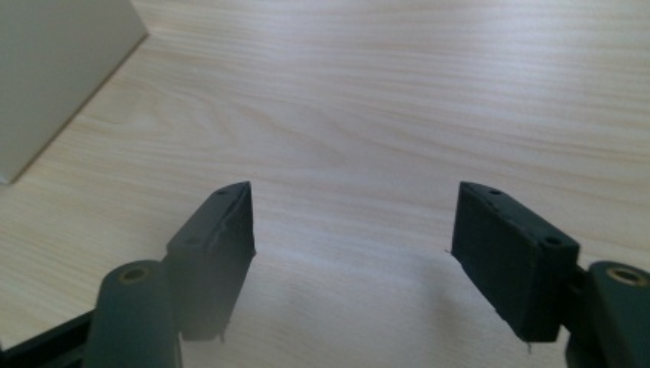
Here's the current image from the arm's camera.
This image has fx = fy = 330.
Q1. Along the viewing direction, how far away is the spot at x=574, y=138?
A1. 14.7 cm.

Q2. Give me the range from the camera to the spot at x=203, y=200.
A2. 15.3 cm.

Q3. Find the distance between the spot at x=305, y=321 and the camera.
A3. 12.2 cm.

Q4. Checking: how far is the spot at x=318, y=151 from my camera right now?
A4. 16.0 cm.

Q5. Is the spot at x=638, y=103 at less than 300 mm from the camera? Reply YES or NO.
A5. YES.

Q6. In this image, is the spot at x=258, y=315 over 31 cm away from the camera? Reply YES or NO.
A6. NO.

